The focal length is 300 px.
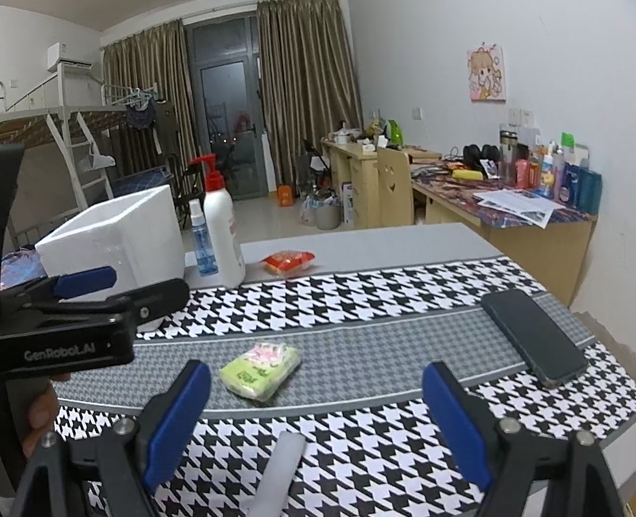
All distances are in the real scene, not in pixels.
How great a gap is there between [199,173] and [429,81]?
2.707m

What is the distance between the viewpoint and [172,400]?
0.268ft

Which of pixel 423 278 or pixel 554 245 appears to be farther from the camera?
pixel 554 245

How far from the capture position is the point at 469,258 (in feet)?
1.548

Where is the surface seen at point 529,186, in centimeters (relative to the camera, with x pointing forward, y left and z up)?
(90.0, -78.9, 28.5)

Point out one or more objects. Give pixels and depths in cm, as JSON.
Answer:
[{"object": "white foam strip", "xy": [274, 493], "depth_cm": 16.2}, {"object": "packet", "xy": [289, 260], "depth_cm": 45.6}]

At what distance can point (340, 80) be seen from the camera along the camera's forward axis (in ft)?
11.011

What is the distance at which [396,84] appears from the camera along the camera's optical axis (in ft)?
7.573

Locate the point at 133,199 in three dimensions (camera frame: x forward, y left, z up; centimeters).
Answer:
(42.9, 30.9, 10.5)

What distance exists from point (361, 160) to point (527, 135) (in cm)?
105.5

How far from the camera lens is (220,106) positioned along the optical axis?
3499mm

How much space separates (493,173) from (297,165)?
8.772 ft

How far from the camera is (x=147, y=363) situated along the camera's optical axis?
11.87 inches

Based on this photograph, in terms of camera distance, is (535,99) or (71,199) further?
(71,199)

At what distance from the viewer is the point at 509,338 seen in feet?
0.924

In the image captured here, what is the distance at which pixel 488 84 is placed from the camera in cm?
114.9

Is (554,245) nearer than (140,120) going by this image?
Yes

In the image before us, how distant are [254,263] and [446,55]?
181.3 cm
